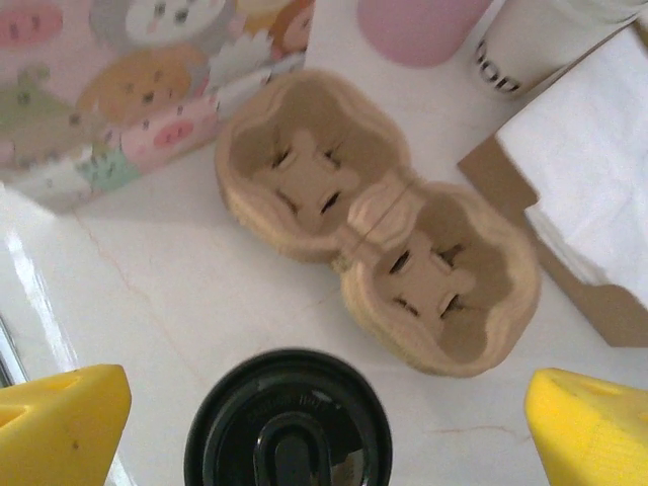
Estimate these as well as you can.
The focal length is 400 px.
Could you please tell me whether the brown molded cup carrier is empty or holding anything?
The brown molded cup carrier is empty.

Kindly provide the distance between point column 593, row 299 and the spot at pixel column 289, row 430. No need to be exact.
Somewhere around 28 cm.

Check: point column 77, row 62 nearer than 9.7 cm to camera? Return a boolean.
false

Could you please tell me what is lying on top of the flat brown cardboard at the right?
White paper or napkins

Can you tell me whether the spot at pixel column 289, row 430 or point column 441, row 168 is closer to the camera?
The spot at pixel column 289, row 430 is closer to the camera.

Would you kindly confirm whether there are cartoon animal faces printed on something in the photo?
Yes, there are.

